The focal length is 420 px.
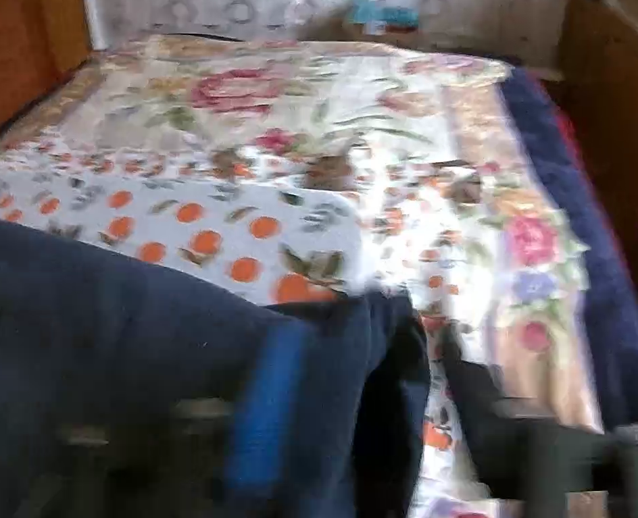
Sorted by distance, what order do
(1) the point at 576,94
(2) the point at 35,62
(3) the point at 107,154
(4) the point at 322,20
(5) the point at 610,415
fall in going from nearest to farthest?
(5) the point at 610,415
(3) the point at 107,154
(2) the point at 35,62
(1) the point at 576,94
(4) the point at 322,20

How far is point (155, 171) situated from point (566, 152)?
933 millimetres

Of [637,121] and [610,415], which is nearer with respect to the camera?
[610,415]

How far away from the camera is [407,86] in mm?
1059

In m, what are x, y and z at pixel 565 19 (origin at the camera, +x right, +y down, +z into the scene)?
(1.152, -1.127, 1.517)

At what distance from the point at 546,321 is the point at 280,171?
54.0 cm

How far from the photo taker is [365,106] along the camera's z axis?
988 millimetres

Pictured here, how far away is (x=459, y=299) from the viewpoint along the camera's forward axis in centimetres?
53.1

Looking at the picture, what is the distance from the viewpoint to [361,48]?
1236 millimetres

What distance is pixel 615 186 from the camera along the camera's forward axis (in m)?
1.274

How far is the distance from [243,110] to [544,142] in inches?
29.29

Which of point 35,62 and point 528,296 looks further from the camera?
point 35,62

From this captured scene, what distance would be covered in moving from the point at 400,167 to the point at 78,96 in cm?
91.8

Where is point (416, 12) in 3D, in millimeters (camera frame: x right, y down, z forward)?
(431, -1132, 1671)

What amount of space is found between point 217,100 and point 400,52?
0.615 meters

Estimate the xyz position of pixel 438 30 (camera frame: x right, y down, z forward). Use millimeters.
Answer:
(544, -1067, 1718)

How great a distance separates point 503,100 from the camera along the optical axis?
1020 millimetres

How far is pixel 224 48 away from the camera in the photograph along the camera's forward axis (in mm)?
1247

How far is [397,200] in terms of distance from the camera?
26.34 inches

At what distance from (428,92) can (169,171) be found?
0.694 m

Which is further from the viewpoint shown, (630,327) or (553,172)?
(553,172)

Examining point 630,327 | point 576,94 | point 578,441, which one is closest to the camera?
point 578,441

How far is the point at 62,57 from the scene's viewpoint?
3.665ft
